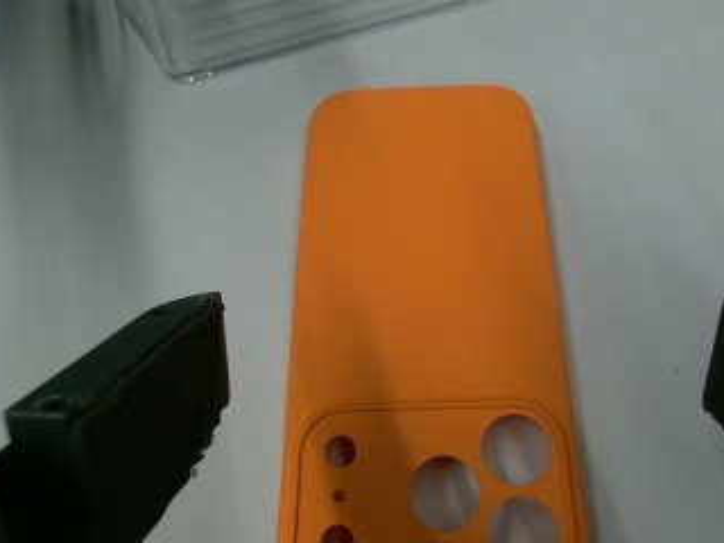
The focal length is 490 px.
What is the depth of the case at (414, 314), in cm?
13.7
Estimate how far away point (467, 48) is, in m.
0.19
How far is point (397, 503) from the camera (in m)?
0.12
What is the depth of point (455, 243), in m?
0.15
